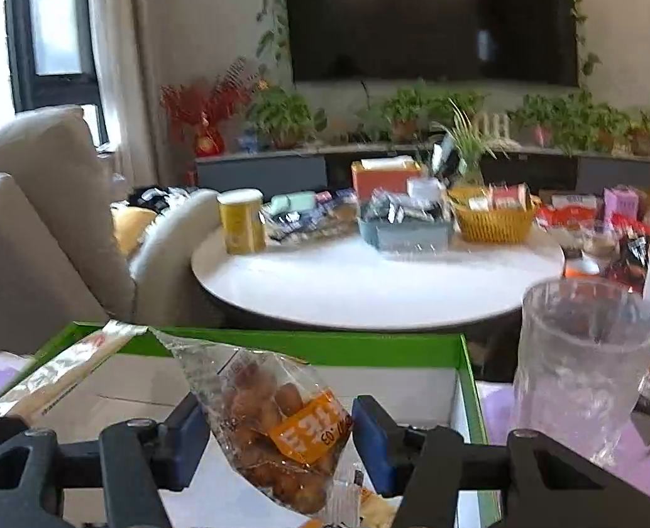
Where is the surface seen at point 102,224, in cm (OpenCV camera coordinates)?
(-32.4, -6.1, 63.0)

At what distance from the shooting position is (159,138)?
2337 millimetres

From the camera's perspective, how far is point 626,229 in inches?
32.46

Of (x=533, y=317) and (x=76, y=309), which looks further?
(x=76, y=309)

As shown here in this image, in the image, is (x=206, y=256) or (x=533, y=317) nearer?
(x=533, y=317)

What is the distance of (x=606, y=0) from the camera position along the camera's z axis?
6.579 feet

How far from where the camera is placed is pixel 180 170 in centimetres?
246.4

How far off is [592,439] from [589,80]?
264.3 cm

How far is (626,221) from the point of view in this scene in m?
0.848

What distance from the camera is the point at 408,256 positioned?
0.869 metres

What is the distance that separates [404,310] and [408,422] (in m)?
0.372

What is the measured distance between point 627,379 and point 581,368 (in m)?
0.031

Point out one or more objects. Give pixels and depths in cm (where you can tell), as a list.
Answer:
- box (339, 345): 29.9 cm
- glass mug (590, 364)
- orange label (312, 429): 11.9 cm

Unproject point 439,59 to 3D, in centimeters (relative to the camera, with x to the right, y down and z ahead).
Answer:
(61.6, -107.3, 224.4)

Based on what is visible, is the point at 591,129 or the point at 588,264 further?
the point at 591,129

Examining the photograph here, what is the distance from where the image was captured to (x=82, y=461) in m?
0.077

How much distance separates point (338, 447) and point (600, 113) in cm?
269.7

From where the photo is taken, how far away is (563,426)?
23.8cm
